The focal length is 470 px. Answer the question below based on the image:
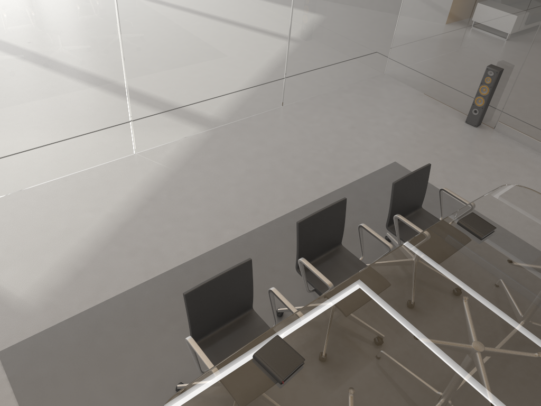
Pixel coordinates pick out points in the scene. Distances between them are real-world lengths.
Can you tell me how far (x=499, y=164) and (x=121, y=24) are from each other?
396 cm

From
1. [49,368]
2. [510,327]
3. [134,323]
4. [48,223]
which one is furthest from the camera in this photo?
[48,223]

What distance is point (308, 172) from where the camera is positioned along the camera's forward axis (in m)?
4.58

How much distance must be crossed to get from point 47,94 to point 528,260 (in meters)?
3.65

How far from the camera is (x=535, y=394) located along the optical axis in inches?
84.2

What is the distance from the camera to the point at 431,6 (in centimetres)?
561

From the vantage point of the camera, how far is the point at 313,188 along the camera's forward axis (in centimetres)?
438

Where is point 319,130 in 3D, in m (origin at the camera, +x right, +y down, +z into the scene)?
(0.54, -0.81, 5.21)

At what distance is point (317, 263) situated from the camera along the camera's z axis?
3063 millimetres

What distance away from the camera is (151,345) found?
2.98 metres

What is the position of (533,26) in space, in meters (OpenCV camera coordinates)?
(2.71, -1.81, 4.82)

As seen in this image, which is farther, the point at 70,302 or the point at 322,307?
the point at 70,302

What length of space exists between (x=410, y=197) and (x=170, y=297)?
1.86 m

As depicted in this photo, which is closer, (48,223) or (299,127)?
(48,223)

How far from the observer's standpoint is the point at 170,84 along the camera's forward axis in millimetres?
4406

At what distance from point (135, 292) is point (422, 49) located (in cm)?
465

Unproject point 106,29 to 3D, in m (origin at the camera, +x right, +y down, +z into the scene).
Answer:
(-1.31, -1.39, 3.75)

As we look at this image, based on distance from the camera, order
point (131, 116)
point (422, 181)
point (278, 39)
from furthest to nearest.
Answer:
point (278, 39), point (131, 116), point (422, 181)

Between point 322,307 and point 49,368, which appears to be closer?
point 322,307

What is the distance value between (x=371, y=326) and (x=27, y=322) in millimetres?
2202

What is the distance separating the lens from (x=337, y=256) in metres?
3.13

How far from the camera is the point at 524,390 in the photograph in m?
2.15

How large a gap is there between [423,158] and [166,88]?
8.90ft
